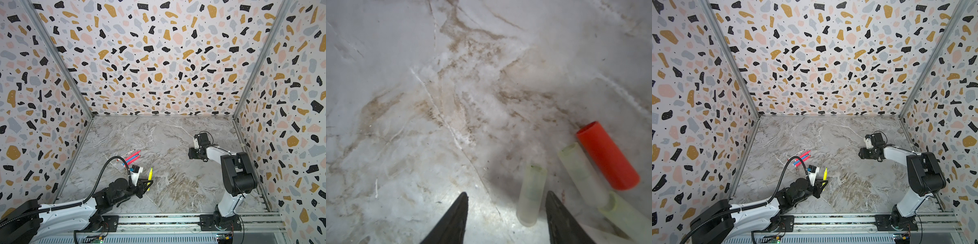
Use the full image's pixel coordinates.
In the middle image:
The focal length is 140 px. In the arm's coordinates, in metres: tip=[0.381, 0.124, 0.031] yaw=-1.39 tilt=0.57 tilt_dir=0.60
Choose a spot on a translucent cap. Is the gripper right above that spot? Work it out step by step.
Translucent cap: at (531, 194)
Spot straight below the gripper: (509, 189)
Gap right in the image: about 0.017 m
Gap up in the image: about -0.002 m
Image right, in the arm's axes = (cos(yaw), sin(yaw)) = (cos(-1.39), sin(-1.39)) = (0.180, -0.984)
Image up, in the arm's axes = (-sin(yaw), cos(yaw)) = (0.984, 0.180)
Move = gap right * image right + gap up * image up = 0.017 * (0.180, -0.984) + (-0.002) * (0.984, 0.180) = (0.001, -0.017) m
New position = tip + move = (0.381, 0.124) + (0.001, -0.017) = (0.382, 0.107) m
Distance to move = sqrt(0.001^2 + (-0.017)^2) = 0.017 m
Lined up (within 0.02 m)? 0.017 < 0.02, so yes
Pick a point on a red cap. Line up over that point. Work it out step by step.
Red cap: at (607, 155)
Spot straight below the gripper: (509, 189)
Gap right in the image: about 0.062 m
Gap up in the image: about 0.030 m
Image right, in the arm's axes = (cos(yaw), sin(yaw)) = (cos(-1.39), sin(-1.39)) = (0.180, -0.984)
Image up, in the arm's axes = (-sin(yaw), cos(yaw)) = (0.984, 0.180)
Move = gap right * image right + gap up * image up = 0.062 * (0.180, -0.984) + 0.030 * (0.984, 0.180) = (0.041, -0.056) m
New position = tip + move = (0.381, 0.124) + (0.041, -0.056) = (0.422, 0.068) m
Distance to move = sqrt(0.041^2 + (-0.056)^2) = 0.069 m
Already lined up (within 0.02 m)? 0.069 >= 0.02, so no
